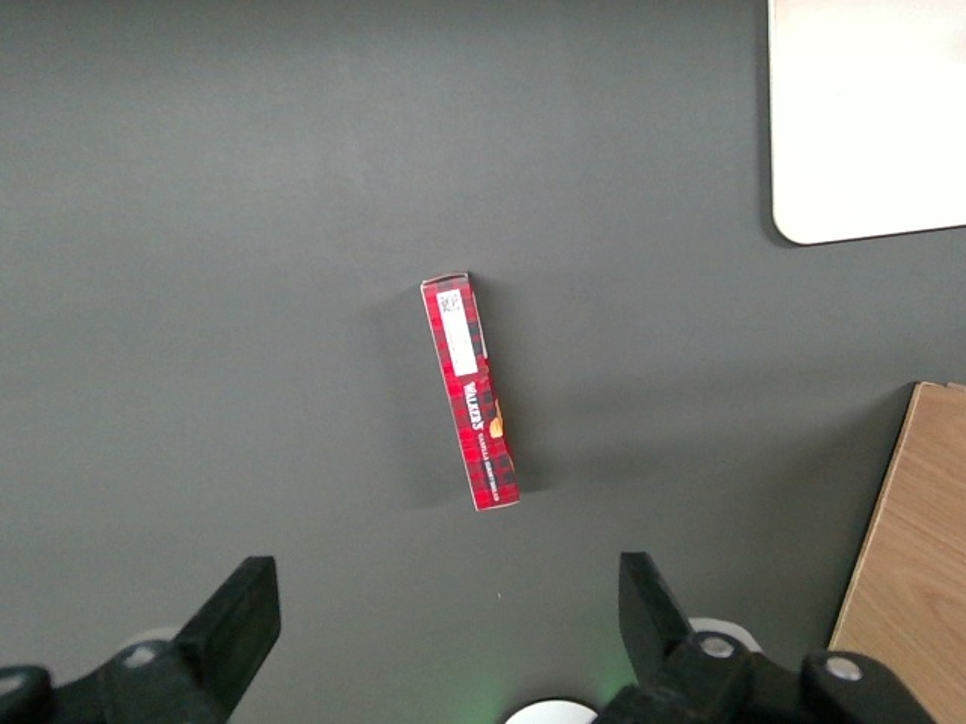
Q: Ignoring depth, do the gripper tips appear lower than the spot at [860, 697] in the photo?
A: No.
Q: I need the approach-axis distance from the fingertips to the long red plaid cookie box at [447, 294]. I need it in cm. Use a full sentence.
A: Along the gripper's pointing direction, the long red plaid cookie box at [447, 294] lies ahead of the fingertips by 35.0cm.
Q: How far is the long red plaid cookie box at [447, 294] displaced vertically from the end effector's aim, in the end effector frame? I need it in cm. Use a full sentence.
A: Seen from the wrist camera, the long red plaid cookie box at [447, 294] sits off the gripper axis vertically, at 5.9cm up.
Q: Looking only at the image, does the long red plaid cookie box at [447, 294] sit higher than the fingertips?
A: Yes.
